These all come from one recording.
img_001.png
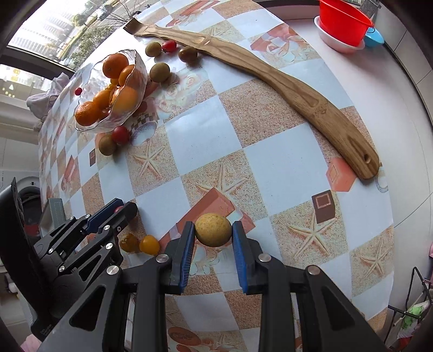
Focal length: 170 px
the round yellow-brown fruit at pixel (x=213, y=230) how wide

0.024m

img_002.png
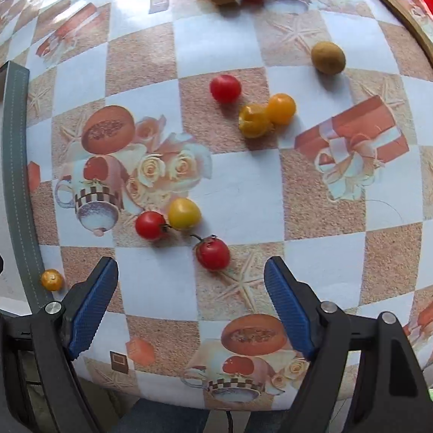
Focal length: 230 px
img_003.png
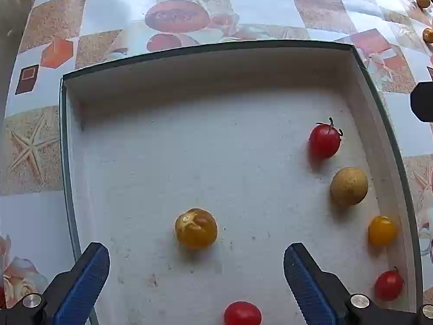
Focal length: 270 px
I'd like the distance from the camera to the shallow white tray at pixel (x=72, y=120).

0.152m

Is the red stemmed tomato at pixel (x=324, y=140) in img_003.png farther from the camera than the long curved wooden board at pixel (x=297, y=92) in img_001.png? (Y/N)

Y

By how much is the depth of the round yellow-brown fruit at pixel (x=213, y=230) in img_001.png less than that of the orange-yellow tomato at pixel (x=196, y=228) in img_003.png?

0.038m

